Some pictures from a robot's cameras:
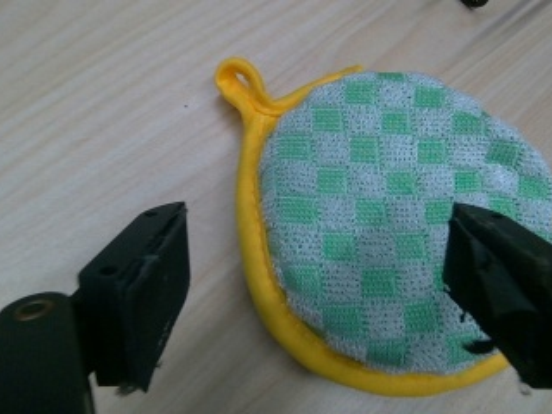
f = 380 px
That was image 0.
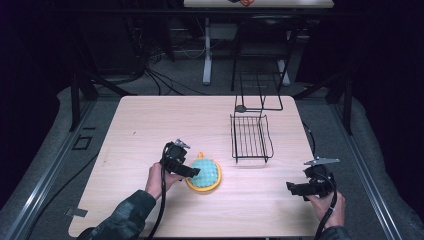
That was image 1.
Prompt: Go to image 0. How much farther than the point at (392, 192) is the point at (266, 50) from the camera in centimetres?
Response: 4.4

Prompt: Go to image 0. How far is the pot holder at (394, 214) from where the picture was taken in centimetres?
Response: 12.0

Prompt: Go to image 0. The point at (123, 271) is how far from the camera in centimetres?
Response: 6.7

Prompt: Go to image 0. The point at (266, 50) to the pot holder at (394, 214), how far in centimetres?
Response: 9.6

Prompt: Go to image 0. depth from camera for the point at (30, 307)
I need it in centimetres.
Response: 6.3

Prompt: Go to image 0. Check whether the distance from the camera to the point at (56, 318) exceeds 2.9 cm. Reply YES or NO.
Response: YES

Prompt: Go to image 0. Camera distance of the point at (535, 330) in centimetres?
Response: 6.5

